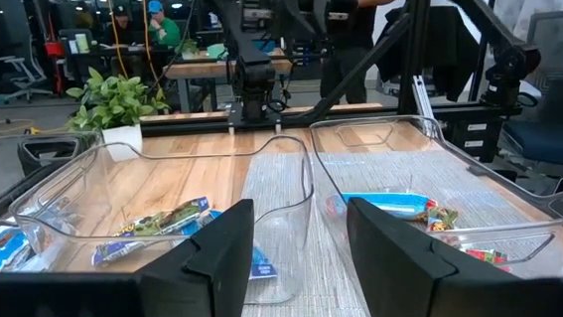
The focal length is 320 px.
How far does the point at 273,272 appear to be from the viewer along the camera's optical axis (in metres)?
0.33

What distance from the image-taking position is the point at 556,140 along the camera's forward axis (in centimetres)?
170.6

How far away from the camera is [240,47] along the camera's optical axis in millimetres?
687

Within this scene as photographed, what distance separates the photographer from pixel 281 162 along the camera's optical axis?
1.926ft

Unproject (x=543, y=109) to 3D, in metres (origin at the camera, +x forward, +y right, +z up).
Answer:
(2.035, 1.643, 0.305)

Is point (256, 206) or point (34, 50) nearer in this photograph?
point (256, 206)

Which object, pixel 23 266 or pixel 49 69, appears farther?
pixel 49 69

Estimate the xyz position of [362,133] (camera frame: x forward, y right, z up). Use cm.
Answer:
(71.5, 17.9, 5.5)

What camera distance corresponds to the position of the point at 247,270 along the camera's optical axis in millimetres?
93

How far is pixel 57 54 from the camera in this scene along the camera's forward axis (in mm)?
3686

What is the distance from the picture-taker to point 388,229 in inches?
3.18

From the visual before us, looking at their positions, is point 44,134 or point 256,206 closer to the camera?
point 256,206

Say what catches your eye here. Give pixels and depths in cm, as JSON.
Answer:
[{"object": "bins", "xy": [300, 210], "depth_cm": 43.6}]

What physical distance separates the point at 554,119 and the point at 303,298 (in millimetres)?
2440

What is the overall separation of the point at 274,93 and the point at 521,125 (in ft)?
5.77

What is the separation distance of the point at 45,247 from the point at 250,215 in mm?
377

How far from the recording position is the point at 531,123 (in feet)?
6.36

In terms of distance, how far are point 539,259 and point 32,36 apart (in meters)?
5.27
